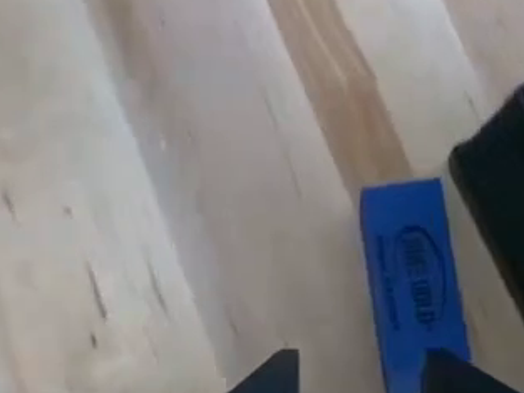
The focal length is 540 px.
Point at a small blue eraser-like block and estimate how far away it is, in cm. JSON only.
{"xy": [410, 308], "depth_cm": 12.2}
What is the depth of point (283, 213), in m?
0.133
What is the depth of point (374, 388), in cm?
13.0
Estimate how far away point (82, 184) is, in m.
0.129
